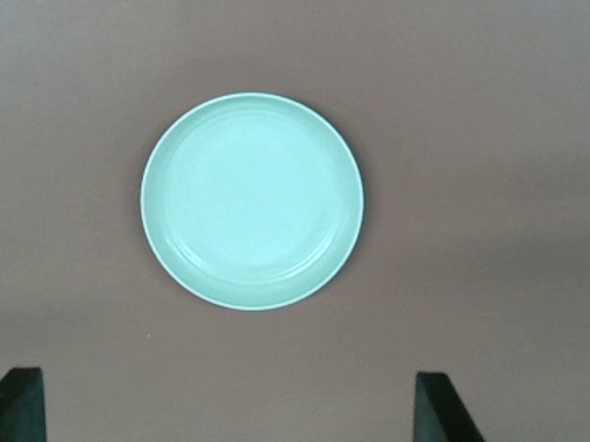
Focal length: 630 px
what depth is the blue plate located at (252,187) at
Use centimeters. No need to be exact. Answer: 58 cm
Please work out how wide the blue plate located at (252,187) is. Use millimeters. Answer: 199 mm
